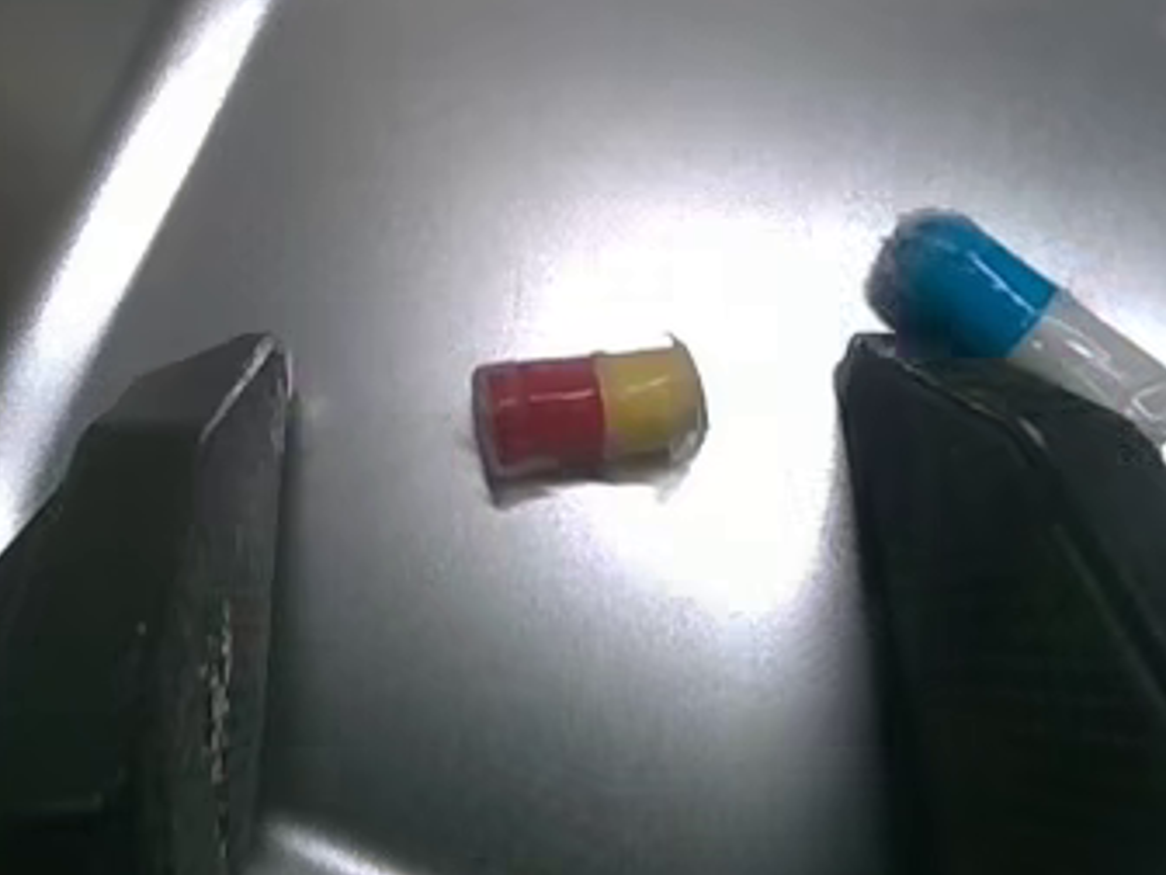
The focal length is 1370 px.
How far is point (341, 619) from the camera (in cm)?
10.0
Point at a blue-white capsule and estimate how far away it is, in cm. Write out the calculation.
Position in the image: (949, 282)
Edges: (885, 240), (1160, 441)
Size in the image = √((1160 - 885)² + (441 - 240)²) = 341 px
True size ≈ 2.4 cm
Depth = focal length × true size / size in the image = 1370 × 2.4 / 341 = 9.6 cm
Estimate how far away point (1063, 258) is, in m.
0.107
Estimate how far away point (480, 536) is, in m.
0.102
